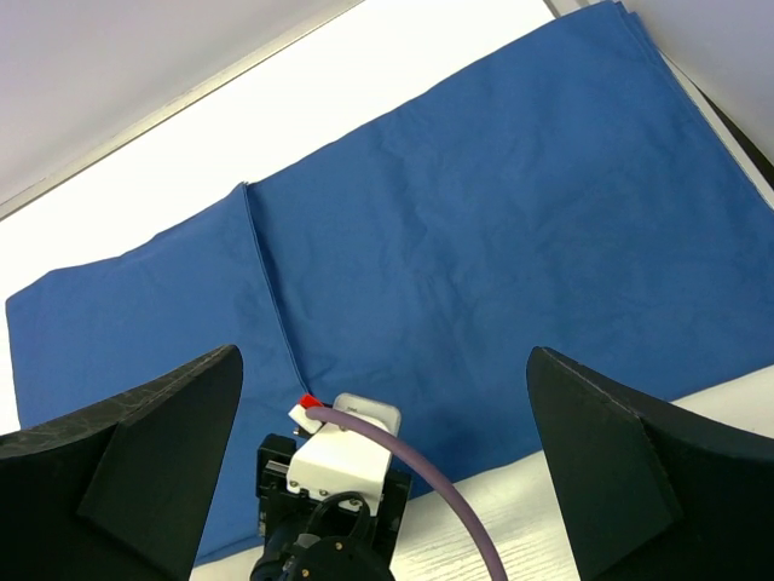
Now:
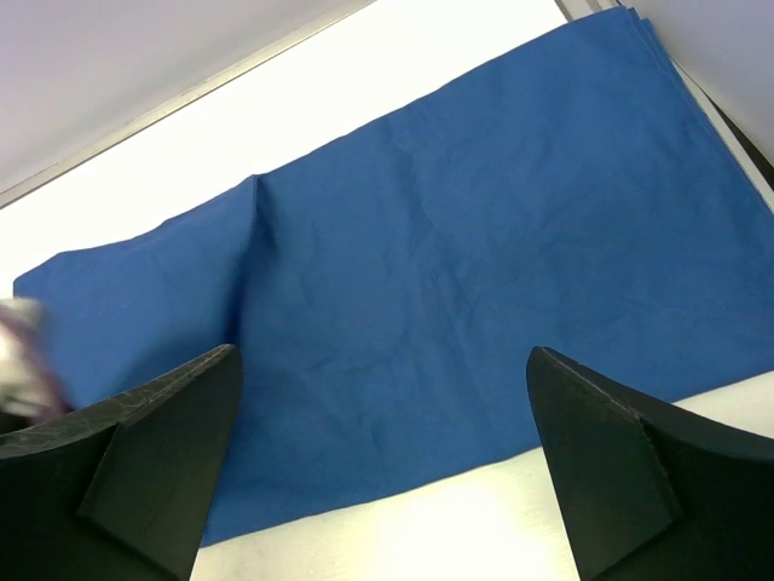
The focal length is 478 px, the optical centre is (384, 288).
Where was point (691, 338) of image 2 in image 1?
[691, 334]
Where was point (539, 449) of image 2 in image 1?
[540, 453]
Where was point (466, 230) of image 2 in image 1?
[461, 233]
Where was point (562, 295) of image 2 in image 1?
[561, 296]
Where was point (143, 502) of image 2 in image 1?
on the gripper
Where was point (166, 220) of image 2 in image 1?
[157, 234]
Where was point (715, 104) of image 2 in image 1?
[706, 97]
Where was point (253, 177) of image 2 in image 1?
[242, 185]
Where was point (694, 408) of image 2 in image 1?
[693, 407]
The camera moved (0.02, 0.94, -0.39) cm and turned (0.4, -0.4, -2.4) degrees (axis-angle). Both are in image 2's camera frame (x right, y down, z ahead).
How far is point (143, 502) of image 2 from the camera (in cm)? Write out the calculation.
In image 1: it moves with the camera, so can't triangulate
Depth by eye ≈ 9.0 cm
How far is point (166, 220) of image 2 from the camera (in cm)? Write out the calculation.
In image 1: (157, 234)
Lens distortion: small
With the camera's turn undone = (157, 234) rotated by (-0.4, 0.4, 2.4) degrees = (164, 228)
Shift in y = 228 - 220 = 8 px, too small to triangulate
Depth by eye ≈ 58.4 cm
